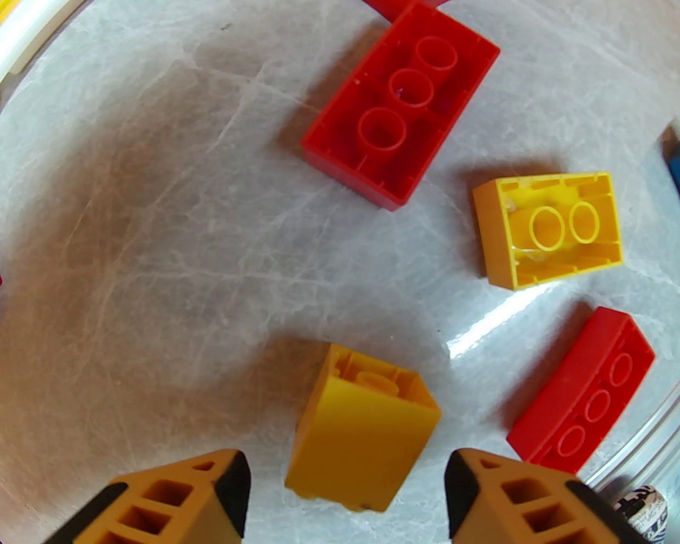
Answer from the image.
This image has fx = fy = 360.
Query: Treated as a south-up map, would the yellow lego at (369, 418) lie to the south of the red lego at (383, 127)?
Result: No.
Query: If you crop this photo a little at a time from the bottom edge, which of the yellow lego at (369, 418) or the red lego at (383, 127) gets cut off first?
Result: The yellow lego.
